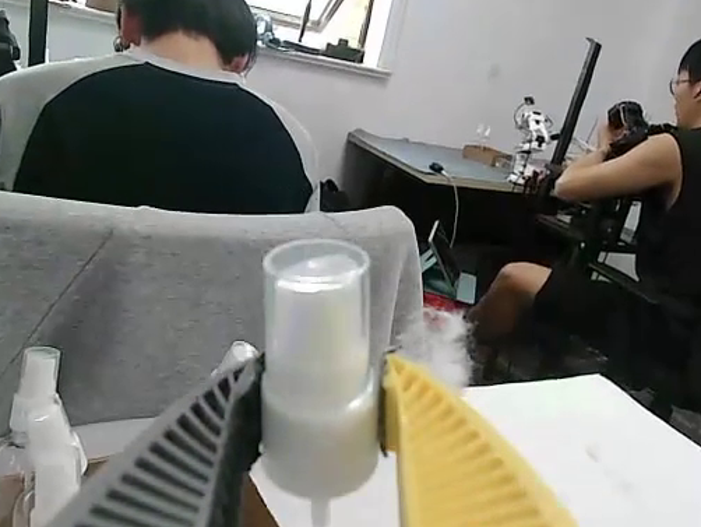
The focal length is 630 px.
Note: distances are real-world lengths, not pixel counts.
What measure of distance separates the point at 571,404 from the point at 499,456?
0.682 m

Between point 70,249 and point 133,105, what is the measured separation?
12.66 inches

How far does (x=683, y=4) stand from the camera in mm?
3163

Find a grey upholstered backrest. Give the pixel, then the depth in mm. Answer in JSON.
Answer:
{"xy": [98, 295], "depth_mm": 469}

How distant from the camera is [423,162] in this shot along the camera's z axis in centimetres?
258.3

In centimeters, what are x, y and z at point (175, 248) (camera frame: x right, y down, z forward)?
(-13.4, -1.2, 47.8)

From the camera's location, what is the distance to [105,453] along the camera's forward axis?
500 millimetres

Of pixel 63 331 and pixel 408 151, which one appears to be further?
pixel 408 151

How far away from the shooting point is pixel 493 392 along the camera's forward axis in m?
0.718

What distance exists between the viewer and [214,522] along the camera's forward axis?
0.282ft

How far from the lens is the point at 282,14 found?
102.37 inches

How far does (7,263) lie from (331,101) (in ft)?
8.119

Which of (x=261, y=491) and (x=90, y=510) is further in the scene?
(x=261, y=491)

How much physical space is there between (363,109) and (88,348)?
2518 mm

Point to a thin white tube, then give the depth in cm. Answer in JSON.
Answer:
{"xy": [320, 515], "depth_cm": 48.6}

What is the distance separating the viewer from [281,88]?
2697 millimetres

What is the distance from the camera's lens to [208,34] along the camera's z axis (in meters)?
0.794

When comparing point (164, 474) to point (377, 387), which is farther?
point (377, 387)

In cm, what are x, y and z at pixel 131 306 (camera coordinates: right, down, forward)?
(-16.9, 3.3, 48.4)
